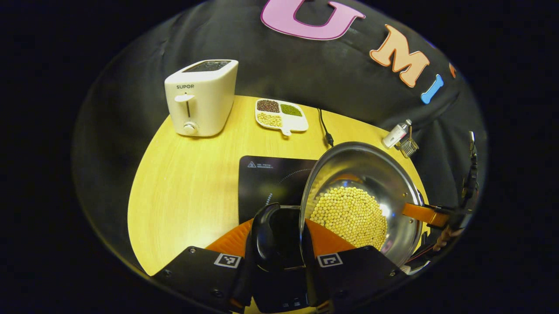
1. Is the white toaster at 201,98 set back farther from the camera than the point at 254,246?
Yes.
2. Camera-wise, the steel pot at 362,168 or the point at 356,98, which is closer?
The steel pot at 362,168 is nearer.
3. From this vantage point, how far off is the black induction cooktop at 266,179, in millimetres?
Its depth is about 204 mm.
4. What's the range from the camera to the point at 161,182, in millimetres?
It's 179 mm away.
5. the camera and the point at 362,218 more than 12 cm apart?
Yes.
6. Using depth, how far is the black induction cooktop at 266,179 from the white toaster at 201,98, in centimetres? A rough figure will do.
About 18 cm apart.
